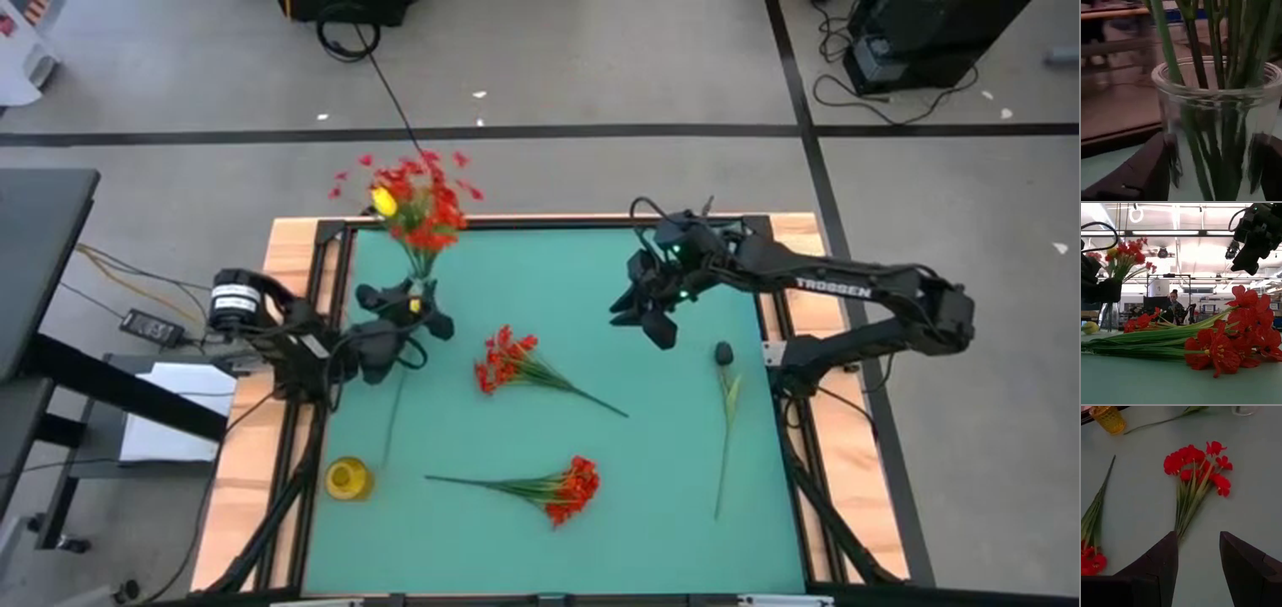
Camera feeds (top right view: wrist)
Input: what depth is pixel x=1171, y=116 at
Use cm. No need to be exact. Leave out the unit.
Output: 8
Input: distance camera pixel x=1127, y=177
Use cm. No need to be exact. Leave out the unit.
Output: 7
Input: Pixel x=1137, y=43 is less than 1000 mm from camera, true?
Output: nope
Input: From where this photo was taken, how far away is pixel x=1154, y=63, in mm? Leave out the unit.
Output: 2735
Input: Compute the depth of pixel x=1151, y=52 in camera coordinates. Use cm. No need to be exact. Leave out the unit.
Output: 267
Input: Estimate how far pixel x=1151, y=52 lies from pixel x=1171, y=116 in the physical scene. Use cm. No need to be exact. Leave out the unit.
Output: 266
